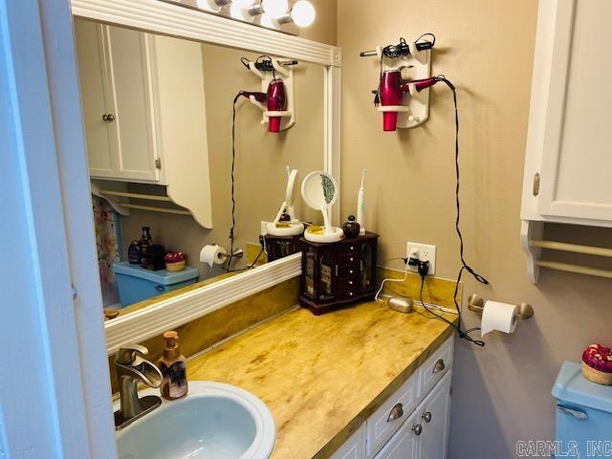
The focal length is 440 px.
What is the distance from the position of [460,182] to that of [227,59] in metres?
0.88

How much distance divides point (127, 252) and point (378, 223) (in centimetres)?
98

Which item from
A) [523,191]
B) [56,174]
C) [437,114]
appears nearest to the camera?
[56,174]

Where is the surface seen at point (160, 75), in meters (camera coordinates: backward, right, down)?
(-1.20, -0.40, -0.42)

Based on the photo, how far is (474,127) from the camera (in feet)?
4.91

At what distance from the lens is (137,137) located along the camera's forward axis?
116 cm

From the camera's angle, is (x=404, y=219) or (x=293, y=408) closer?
(x=293, y=408)

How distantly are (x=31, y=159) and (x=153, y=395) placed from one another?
0.84 meters

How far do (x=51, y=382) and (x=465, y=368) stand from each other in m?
1.55

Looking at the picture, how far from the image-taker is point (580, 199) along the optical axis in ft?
3.80

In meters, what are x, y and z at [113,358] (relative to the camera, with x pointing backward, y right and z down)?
(-1.09, -0.48, 0.32)

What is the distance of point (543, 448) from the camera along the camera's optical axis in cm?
156

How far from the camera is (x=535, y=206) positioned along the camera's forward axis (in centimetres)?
123

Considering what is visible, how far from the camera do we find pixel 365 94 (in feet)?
5.62

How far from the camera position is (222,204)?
1.44 m

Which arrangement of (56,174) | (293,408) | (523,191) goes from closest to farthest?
(56,174), (293,408), (523,191)

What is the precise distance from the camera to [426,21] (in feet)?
5.01

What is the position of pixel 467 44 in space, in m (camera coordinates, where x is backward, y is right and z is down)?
(-1.47, 0.53, -0.61)

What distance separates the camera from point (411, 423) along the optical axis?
4.51 ft

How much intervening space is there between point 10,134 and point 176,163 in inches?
36.6

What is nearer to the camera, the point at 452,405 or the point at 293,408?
the point at 293,408

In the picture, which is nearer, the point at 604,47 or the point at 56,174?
the point at 56,174

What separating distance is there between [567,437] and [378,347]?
63cm
